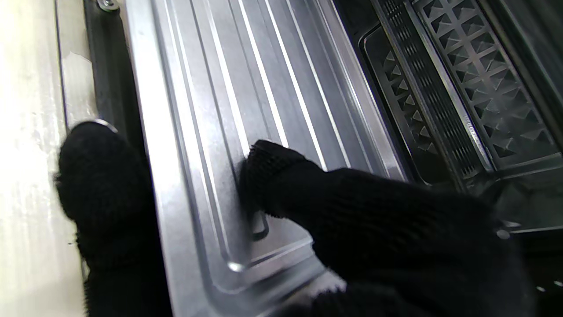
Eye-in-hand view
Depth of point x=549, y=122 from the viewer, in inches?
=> I'd say 7.9 in.
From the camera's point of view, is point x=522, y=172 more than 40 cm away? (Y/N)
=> N
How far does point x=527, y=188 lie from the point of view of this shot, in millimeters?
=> It's roughly 215 mm from the lens.
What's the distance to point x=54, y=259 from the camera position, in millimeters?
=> Depth: 103 mm.
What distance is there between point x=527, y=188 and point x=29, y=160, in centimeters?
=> They're about 36.1 cm apart.
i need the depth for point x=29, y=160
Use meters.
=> Maybe 0.108 m.
